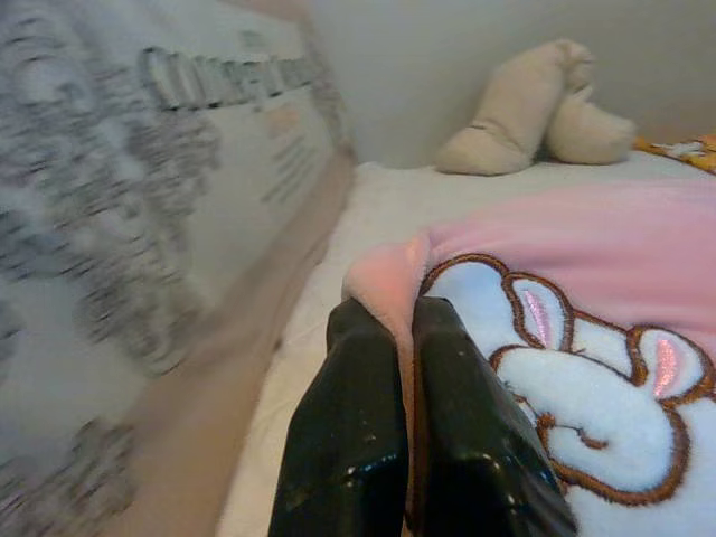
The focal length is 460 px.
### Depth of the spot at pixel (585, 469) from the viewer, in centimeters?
7.6 cm

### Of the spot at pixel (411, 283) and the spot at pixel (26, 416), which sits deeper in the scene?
The spot at pixel (26, 416)

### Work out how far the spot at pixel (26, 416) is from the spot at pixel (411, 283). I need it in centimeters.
23.9 cm

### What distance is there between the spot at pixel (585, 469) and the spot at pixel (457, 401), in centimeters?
3.1 cm

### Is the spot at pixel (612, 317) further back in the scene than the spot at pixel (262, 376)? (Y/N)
N

